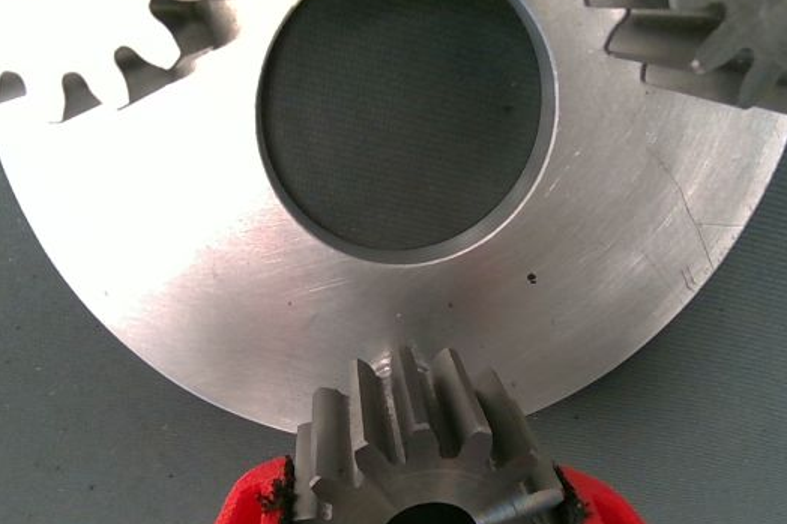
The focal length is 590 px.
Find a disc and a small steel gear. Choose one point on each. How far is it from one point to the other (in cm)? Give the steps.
Disc: at (152, 201), depth ≈ 10.2 cm
Small steel gear: at (428, 493), depth ≈ 8.2 cm
Difference in the image plane ≈ 6.5 cm
Depth difference = 10.2 - 8.2 = 2.0 cm
Straight-line distance = √(difference in the image plane² + depth difference²) = √(6.5² + 2.0²) = 6.8 cm
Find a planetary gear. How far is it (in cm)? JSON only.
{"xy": [72, 44], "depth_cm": 6.5}
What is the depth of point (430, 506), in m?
0.090
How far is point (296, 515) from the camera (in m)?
0.083
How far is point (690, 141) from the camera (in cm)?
10.2
